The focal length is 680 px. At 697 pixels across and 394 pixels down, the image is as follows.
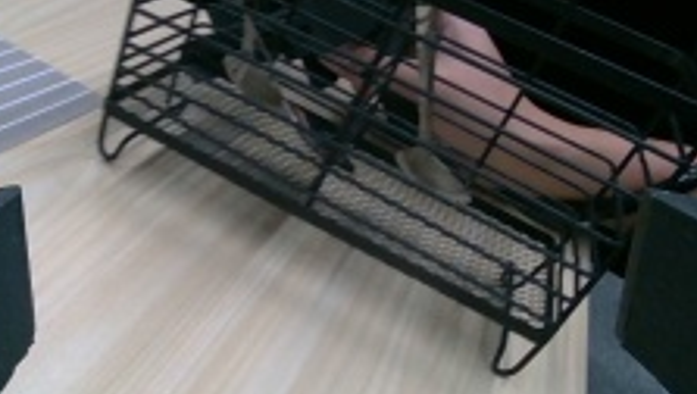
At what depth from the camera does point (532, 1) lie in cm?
28.8

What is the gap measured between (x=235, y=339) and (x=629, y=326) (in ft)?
0.542

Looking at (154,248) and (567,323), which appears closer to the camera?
(154,248)

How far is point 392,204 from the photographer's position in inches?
13.18

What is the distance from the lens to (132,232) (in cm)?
26.6

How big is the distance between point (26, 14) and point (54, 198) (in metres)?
0.174

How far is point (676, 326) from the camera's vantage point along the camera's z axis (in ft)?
0.304

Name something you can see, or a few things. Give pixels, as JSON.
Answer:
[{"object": "rack", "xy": [414, 92]}]

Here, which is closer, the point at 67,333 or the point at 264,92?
the point at 67,333

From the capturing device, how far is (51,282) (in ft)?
0.750

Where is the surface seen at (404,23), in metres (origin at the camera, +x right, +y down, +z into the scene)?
(0.019, -0.060, 0.235)

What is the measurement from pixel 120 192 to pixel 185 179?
3.5cm

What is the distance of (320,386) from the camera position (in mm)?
241

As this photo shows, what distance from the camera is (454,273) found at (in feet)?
1.050

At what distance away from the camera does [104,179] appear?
286 millimetres

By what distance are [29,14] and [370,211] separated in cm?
23.5

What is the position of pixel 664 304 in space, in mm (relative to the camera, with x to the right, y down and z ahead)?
(41, 14, 95)

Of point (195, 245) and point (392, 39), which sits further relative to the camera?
point (195, 245)
